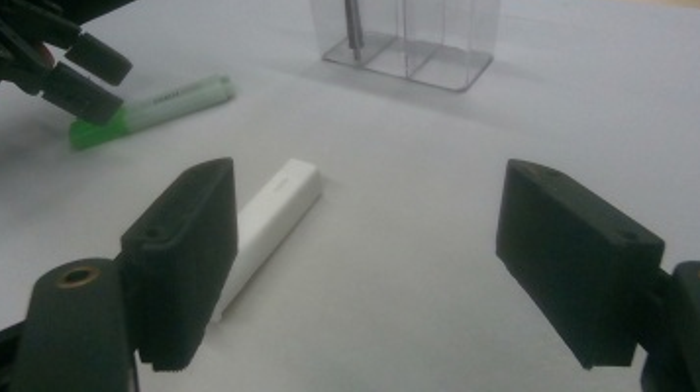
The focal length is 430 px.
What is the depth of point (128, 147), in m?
0.297
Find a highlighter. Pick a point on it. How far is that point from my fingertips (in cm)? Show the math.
Where the fingertips would meet: pixel (362, 181), depth ≈ 11.2 cm
Highlighter: pixel (208, 93), depth ≈ 31.5 cm
Ahead = object depth - fingertip depth = 31.5 - 11.2 = 20.3 cm
Right of the fingertips ≈ -9.7 cm
Down from the fingertips ≈ -5.4 cm
Distance = √(ahead² + right² + down²) = √(20.3² + (-9.7)² + (-5.4)²) = 23.1 cm
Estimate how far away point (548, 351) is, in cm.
15.8
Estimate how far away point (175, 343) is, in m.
0.069
